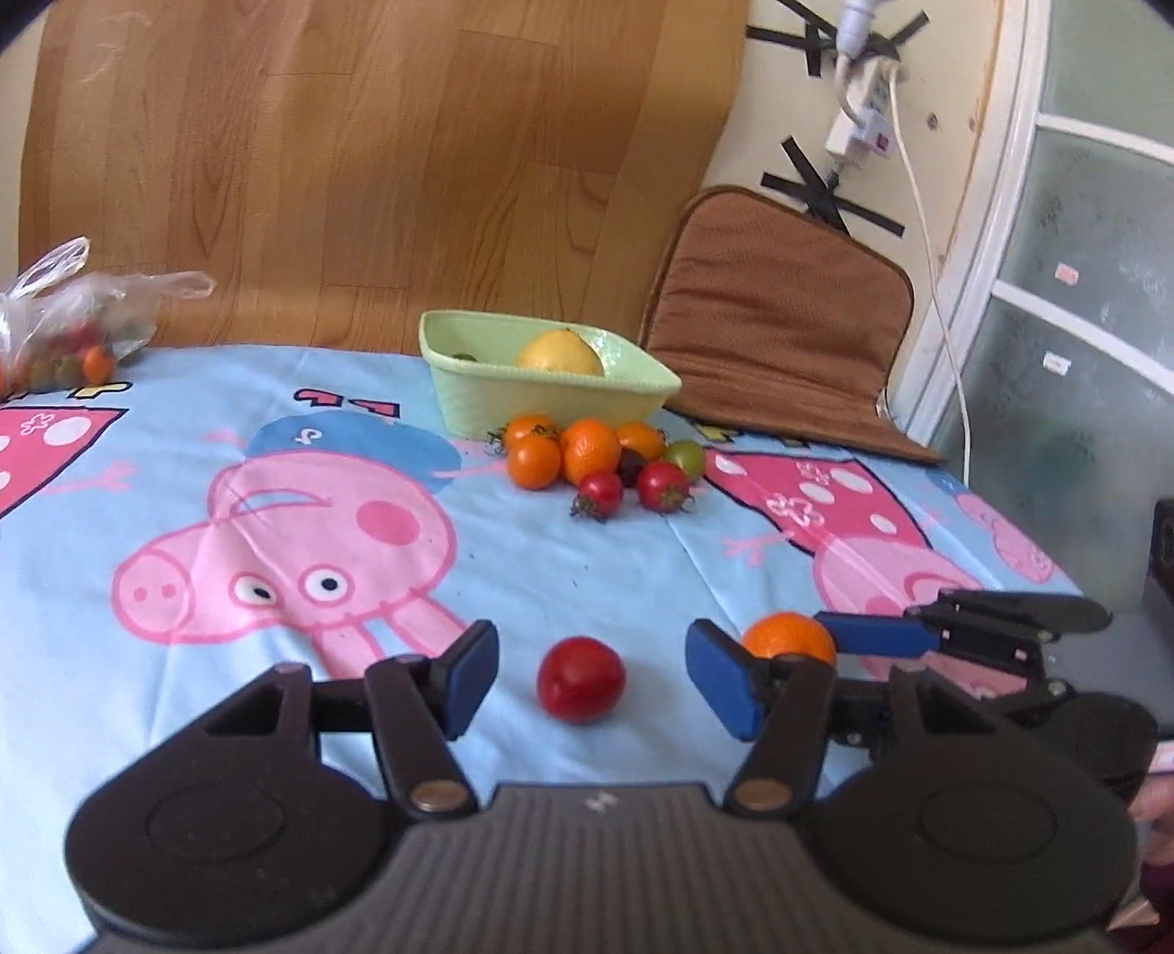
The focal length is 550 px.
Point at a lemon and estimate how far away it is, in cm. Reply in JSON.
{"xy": [560, 353], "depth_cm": 36.5}
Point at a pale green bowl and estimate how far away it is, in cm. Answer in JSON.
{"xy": [514, 397], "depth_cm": 31.6}
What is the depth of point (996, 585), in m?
0.334
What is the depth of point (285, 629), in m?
0.169
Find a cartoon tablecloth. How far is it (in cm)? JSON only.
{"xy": [294, 514], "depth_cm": 23.1}
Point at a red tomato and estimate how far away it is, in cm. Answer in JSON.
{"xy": [580, 688], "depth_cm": 16.9}
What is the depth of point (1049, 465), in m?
0.511
